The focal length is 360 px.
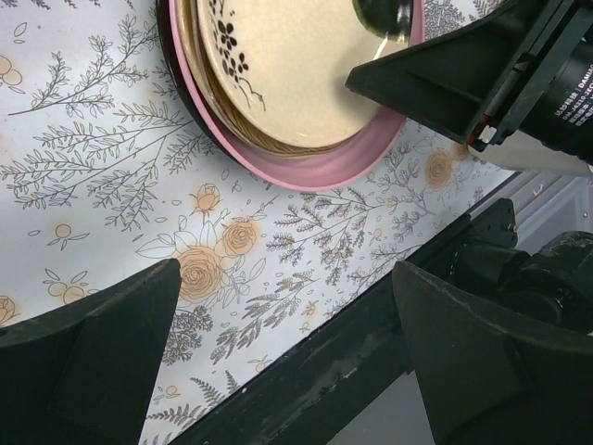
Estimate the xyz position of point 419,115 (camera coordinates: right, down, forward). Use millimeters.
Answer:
(79, -67, 220)

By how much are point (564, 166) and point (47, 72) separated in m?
0.392

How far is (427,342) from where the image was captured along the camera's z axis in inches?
4.54

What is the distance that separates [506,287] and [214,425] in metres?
0.285

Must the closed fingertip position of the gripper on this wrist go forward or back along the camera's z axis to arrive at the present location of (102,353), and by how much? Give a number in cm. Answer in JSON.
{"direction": "back", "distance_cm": 5.9}

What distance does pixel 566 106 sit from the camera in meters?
0.202

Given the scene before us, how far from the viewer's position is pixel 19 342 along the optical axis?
0.067 metres

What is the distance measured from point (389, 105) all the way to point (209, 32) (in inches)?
4.47

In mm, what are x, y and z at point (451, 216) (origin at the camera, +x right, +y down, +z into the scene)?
(176, -10, 392)

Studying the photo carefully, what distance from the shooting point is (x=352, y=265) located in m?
0.335

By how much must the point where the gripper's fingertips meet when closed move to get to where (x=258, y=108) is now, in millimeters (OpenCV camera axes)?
(-17, -87, 64)

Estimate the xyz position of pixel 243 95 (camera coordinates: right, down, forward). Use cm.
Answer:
(-2.6, -7.4, 20.7)

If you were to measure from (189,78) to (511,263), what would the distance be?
33.2 centimetres

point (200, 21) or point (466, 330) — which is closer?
point (466, 330)

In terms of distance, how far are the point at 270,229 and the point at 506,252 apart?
0.244 metres

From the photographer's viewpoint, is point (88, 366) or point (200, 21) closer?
point (88, 366)

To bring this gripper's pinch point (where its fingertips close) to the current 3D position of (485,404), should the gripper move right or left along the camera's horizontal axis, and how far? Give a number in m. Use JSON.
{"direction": "right", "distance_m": 0.046}

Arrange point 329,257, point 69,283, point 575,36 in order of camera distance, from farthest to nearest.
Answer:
point 329,257 → point 69,283 → point 575,36

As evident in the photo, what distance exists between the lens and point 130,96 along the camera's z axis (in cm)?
22.2

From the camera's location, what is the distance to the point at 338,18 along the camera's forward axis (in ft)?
0.753

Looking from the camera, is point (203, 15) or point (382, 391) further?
point (382, 391)

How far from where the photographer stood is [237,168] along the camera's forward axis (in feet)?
0.866

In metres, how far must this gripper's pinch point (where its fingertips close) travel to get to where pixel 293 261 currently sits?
0.154

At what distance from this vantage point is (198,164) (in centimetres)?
25.0

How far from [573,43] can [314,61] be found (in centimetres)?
13.7

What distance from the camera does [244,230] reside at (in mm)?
276

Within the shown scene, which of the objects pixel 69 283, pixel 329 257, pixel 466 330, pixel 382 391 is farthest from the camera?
pixel 382 391
